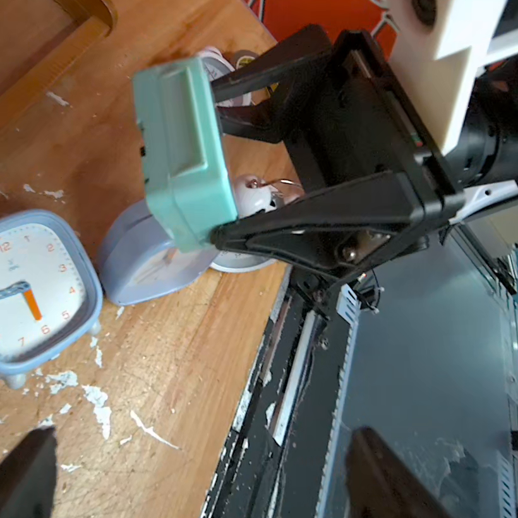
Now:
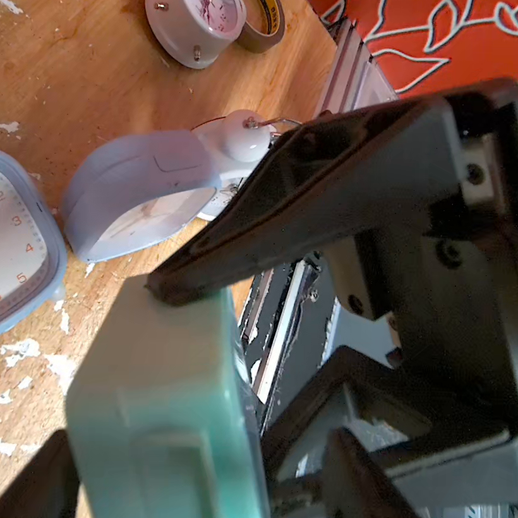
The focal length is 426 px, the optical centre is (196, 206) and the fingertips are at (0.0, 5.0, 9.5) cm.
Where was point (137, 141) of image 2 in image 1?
[159, 200]
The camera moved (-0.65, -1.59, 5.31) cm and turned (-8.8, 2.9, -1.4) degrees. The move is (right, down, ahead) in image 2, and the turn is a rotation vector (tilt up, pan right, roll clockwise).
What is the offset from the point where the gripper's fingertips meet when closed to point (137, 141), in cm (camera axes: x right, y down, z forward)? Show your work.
Same point in image 1: (159, 200)
Lens distortion: small
With the camera's turn undone = (159, 200) rotated by (8.8, -2.9, 1.4) degrees = (137, 132)
Parallax in y = 132 - 141 = -9 px, too small to triangulate
Depth by eye ≈ 23.9 cm
Right of the camera ≈ -3.3 cm
Down from the camera ≈ -3.4 cm
Offset = (right, down, depth) - fingertips = (-3.3, -3.4, 23.9) - (0.0, 5.0, 9.5) = (-3.3, -8.4, 14.4) cm
Between the fingers? no
